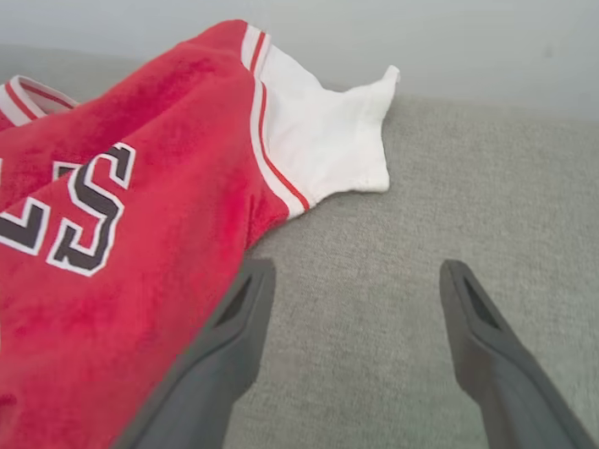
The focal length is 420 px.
In this photo, of the spot at [414, 116] and the spot at [69, 353], the one closer to the camera is the spot at [69, 353].
In this photo, of the spot at [61, 83] and the spot at [298, 19], the one closer to the camera is the spot at [61, 83].
In this photo, of the spot at [85, 148] and the spot at [455, 89], the one closer to the camera is the spot at [85, 148].
The z-distance from the camera to the spot at [379, 0] is 43.4 cm.
The real-world distance between the spot at [379, 0] and the spot at [455, 89] is approximately 13.8 cm.
